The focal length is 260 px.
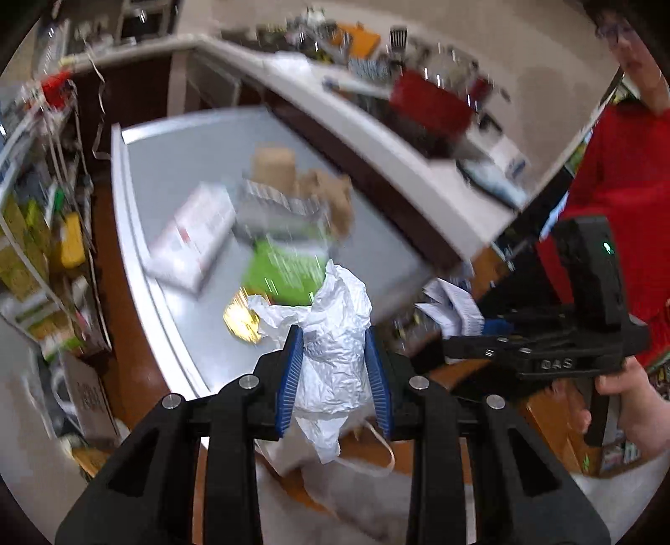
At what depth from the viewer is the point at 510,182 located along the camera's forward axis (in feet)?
1.931

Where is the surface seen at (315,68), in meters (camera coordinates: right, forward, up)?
(-0.047, 0.561, 0.583)

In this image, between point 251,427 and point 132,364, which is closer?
point 251,427

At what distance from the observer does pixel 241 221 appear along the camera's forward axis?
28.7cm

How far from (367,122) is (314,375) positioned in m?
0.401

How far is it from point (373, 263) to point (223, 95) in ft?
2.472

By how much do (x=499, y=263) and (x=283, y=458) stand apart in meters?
2.377

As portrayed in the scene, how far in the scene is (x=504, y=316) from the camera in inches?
8.06

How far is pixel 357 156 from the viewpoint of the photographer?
15.35 inches

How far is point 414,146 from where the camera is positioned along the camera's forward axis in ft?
1.232

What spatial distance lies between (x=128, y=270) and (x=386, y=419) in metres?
0.276

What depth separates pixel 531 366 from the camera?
119 millimetres

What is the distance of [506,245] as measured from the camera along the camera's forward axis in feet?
6.803

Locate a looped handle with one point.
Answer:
[379,473]

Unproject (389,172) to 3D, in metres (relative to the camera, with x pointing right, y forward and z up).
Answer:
(0.083, 0.351, 0.148)

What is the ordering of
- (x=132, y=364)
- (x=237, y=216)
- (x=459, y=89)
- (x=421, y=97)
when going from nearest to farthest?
1. (x=237, y=216)
2. (x=459, y=89)
3. (x=421, y=97)
4. (x=132, y=364)

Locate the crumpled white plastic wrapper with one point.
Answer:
(335, 336)

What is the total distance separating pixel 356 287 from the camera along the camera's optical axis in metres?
0.141

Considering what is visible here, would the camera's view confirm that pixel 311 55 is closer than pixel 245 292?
No
